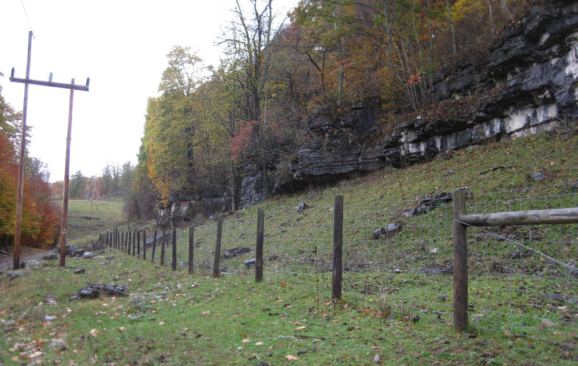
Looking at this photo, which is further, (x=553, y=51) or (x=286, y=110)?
(x=286, y=110)

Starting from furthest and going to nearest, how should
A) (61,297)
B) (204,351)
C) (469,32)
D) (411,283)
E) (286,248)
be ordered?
(469,32) > (286,248) > (61,297) > (411,283) > (204,351)

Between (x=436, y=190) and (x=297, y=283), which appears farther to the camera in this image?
(x=436, y=190)

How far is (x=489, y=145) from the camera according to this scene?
50.7 feet

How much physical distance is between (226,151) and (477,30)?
1811cm

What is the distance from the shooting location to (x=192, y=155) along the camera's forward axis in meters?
35.2

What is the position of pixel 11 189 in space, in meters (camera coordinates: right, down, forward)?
(-17.64, 0.44, 23.06)

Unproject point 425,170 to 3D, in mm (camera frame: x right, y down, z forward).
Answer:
(6108, -571, 16297)

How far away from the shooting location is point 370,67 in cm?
2141

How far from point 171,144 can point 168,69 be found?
787 cm

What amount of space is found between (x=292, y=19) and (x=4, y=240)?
26755 millimetres

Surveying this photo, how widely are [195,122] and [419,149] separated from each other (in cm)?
2029

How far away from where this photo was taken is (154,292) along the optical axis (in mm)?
8281

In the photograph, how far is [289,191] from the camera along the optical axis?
933 inches

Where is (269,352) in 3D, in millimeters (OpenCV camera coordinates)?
(-225, 1971, 4227)

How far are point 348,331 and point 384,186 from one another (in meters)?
12.2

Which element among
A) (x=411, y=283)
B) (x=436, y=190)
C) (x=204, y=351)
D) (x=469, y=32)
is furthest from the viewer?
(x=469, y=32)

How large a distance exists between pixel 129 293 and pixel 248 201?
19021 mm

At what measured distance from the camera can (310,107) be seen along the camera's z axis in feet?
82.9

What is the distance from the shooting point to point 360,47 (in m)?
23.9

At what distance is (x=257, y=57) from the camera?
2638 centimetres

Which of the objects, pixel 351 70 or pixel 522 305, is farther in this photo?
pixel 351 70

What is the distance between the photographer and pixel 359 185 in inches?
735
